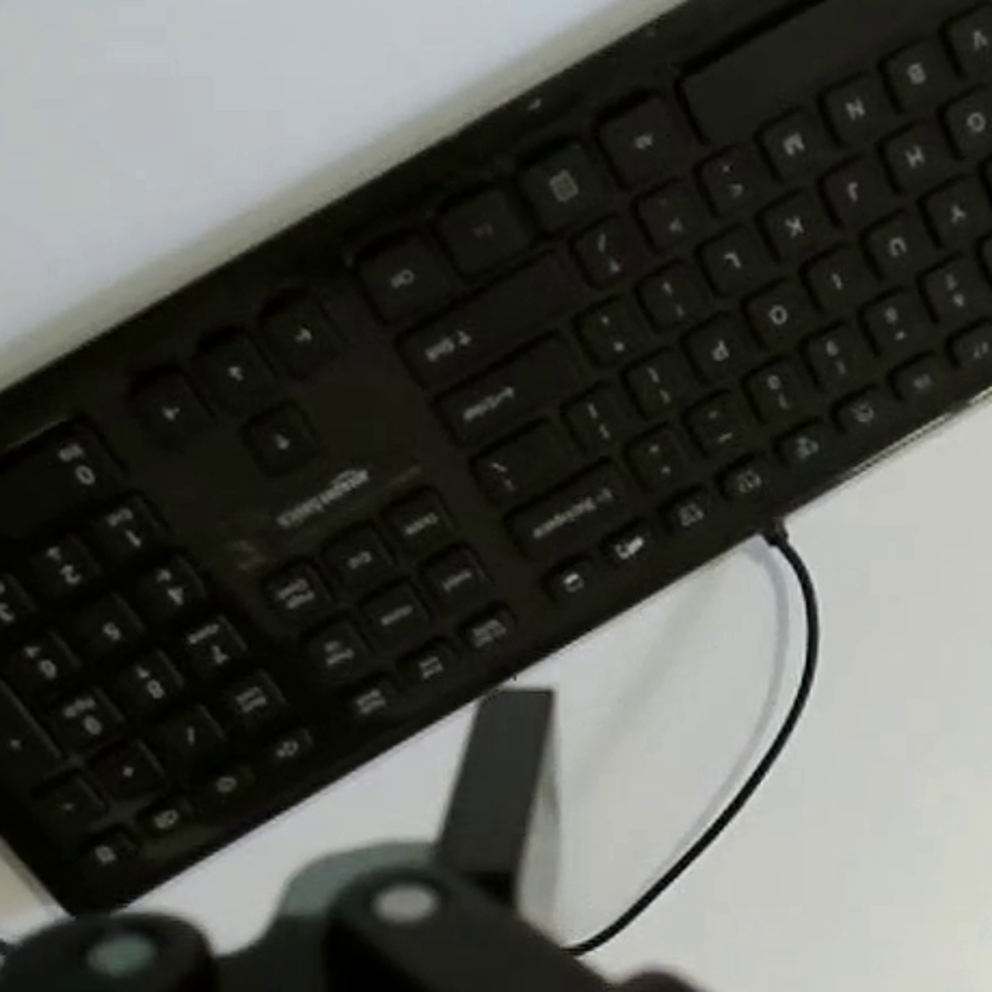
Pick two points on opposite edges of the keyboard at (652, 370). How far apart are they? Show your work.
Real span ≈ 13.5 cm
Opposite edges: (501, 108), (748, 537)
Apparent span = sqrt((748 - 501)^2 + (537 - 108)^2) = 495 px
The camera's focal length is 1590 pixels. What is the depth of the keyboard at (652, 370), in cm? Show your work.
Distance from the camera = focal length * real span / apparent span = 1590 * 13.5 / 495 = 43.4 cm
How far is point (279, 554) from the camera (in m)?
0.423
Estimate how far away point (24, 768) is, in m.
0.423
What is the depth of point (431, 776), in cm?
48.1
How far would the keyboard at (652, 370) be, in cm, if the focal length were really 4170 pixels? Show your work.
Distance from the camera = focal length * real span / apparent span = 4170 * 13.5 / 495 = 113.7 cm
